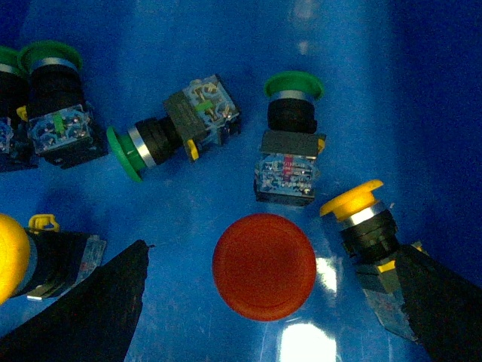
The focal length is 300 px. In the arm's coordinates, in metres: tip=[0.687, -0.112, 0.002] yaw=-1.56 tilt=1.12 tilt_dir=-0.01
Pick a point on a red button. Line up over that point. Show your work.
Red button: at (263, 265)
Going straight down, the gripper lands at: (263, 258)
Error right in the image ≈ 0.000 m
Error up in the image ≈ -0.002 m
Image right, in the arm's axes = (cos(yaw), sin(yaw)) = (cos(-1.56), sin(-1.56)) = (0.011, -1.000)
Image up, in the arm's axes = (-sin(yaw), cos(yaw)) = (1.000, 0.011)
Move = error right × image right + error up × image up = 0.000 × (0.011, -1.000) + (-0.002) × (1.000, 0.011) = (-0.002, 0.000) m
New position = tip + move = (0.687, -0.112) + (-0.002, 0.000) = (0.685, -0.112) m
Length of the move = √((-0.002)² + 0.000²) = 0.002 m
Lined up before the move (within 0.02 m)? 0.002 < 0.02, so yes
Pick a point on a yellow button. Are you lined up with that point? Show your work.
Yellow button: at (353, 203)
Going straight down, the gripper lands at: (263, 258)
Error right in the image ≈ 0.053 m
Error up in the image ≈ 0.042 m
Image right, in the arm's axes = (cos(yaw), sin(yaw)) = (cos(-1.56), sin(-1.56)) = (0.011, -1.000)
Image up, in the arm's axes = (-sin(yaw), cos(yaw)) = (1.000, 0.011)
Move = error right × image right + error up × image up = 0.053 × (0.011, -1.000) + 0.042 × (1.000, 0.011) = (0.043, -0.053) m
New position = tip + move = (0.687, -0.112) + (0.043, -0.053) = (0.730, -0.165) m
Length of the move = √(0.043² + (-0.053)²) = 0.068 m
Lined up (within 0.02 m)? 0.068 ≥ 0.02, so no
